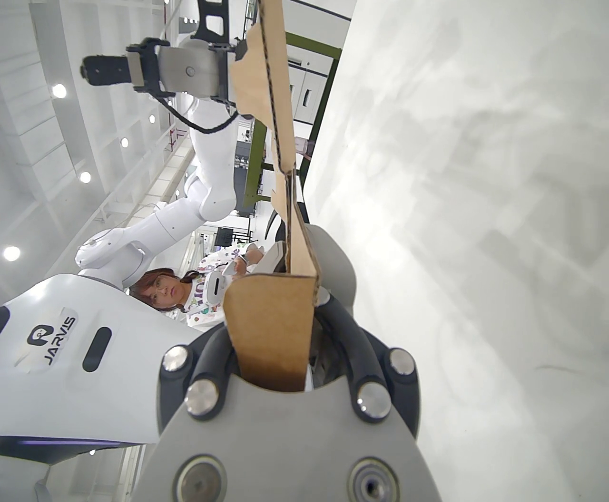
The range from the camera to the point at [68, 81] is 141.8 inches.
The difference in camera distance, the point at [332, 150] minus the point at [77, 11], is -110.2 inches.
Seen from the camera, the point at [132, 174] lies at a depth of 217.8 inches.
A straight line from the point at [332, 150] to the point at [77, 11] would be 238.7 inches long.
